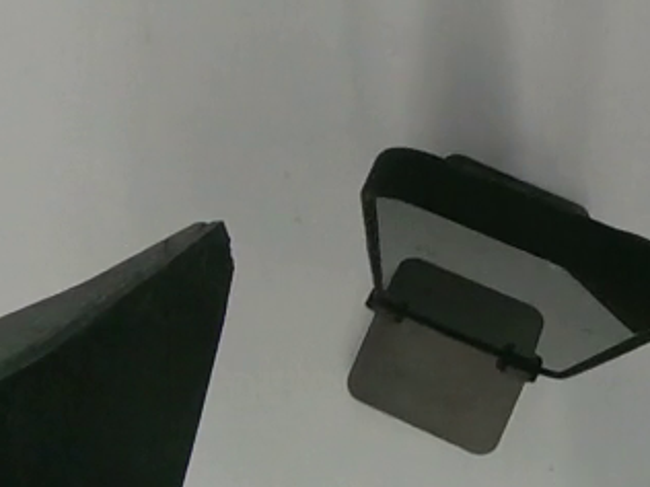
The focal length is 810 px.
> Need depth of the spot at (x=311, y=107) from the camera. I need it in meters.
0.360 m
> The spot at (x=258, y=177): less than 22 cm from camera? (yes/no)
no
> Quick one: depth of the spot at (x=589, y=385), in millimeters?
336 mm
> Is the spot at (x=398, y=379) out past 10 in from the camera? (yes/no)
yes
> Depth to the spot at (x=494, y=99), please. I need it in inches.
13.4 in
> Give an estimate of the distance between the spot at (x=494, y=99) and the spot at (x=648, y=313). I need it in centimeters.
18.7 cm
